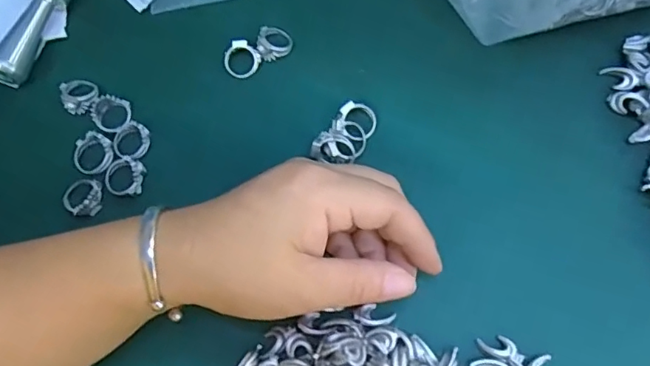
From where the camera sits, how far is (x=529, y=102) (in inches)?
12.37

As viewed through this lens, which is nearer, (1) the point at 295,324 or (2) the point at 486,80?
(1) the point at 295,324

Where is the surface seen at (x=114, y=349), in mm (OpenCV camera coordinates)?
(-104, 82, 262)

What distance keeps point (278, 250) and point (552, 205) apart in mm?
167

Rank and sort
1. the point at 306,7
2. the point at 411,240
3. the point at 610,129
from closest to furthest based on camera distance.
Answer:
the point at 411,240, the point at 610,129, the point at 306,7

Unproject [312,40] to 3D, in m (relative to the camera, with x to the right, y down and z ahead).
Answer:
(-0.008, -0.087, 0.324)

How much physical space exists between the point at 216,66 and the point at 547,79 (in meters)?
0.20

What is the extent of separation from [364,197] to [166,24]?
0.19 meters

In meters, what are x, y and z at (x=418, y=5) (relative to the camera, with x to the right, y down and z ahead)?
(0.056, -0.106, 0.318)

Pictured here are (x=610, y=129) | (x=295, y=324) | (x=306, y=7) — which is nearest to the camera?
(x=295, y=324)

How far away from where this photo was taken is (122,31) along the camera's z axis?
33.4 centimetres

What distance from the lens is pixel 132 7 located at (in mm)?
333

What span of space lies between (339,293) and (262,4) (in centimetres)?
19.5

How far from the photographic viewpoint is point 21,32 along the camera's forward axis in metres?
0.32

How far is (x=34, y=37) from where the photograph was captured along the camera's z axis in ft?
1.06

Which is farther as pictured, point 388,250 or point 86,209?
point 86,209

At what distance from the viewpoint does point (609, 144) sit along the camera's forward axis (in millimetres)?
298

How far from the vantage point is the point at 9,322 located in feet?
0.73

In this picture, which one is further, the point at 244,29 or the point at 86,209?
the point at 244,29

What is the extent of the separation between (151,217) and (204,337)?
6.8 centimetres

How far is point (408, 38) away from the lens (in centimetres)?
31.7

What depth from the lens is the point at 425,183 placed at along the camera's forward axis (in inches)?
12.45

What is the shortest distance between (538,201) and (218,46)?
0.21m
